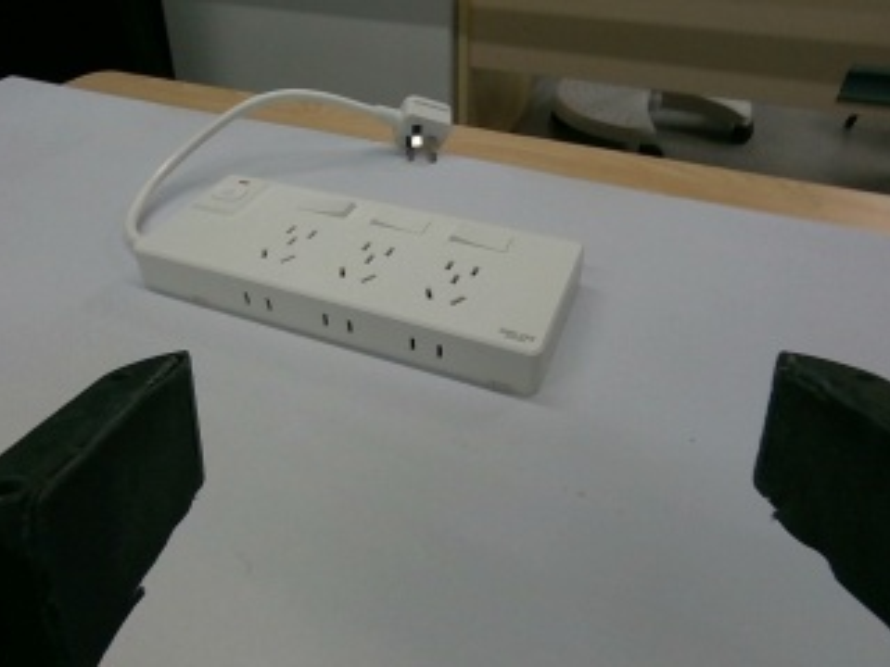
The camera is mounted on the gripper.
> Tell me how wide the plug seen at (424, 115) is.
3.3 cm
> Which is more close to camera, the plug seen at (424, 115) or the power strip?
the power strip
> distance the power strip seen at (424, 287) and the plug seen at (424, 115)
18.7 cm
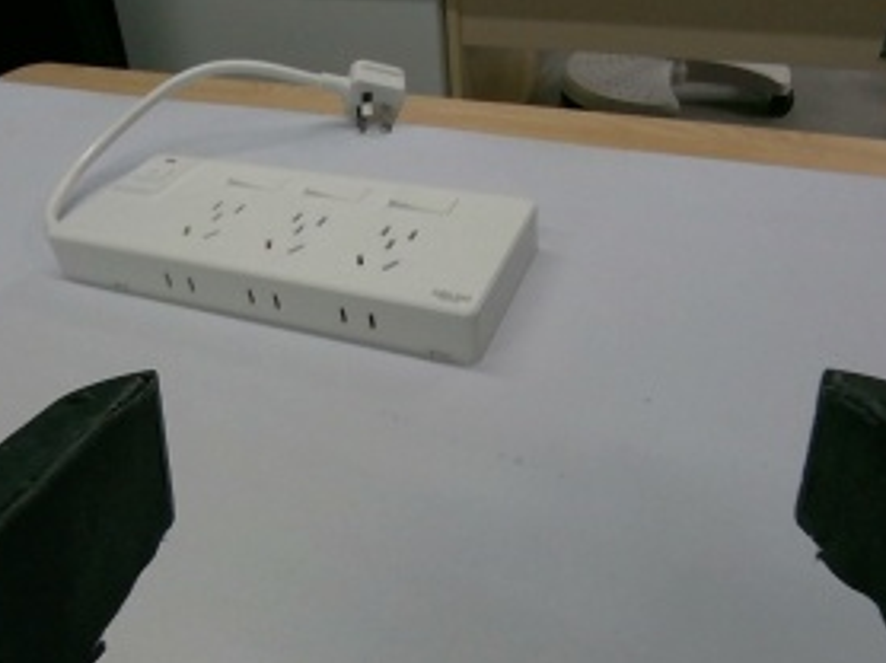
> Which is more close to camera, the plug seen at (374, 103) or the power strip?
the power strip
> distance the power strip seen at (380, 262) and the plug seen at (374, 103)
19.6 cm
